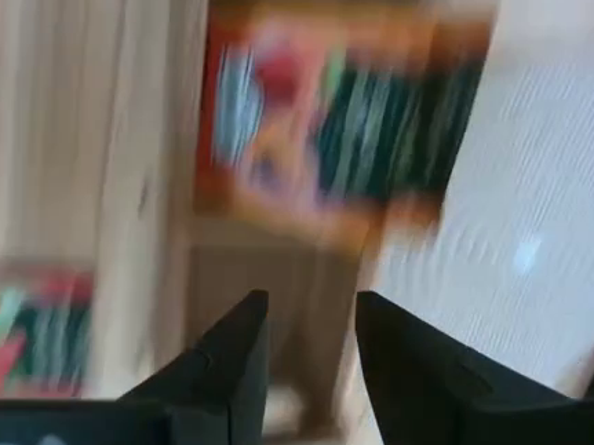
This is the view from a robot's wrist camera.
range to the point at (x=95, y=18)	6.1in
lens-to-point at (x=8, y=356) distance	6.9in
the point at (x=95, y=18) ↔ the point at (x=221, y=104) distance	2.3in
